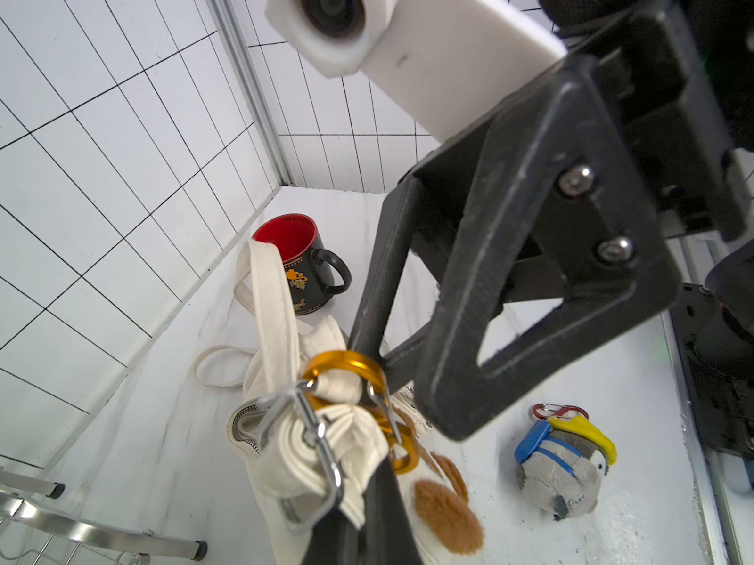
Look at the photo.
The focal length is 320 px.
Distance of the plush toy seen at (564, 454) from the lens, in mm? Roughly 272 millimeters
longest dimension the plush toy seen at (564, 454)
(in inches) Roughly 3.3 inches
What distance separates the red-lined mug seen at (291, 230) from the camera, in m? Roughly 0.490 meters
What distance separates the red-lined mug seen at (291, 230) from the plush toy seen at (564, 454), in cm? Roughly 41.0 centimeters
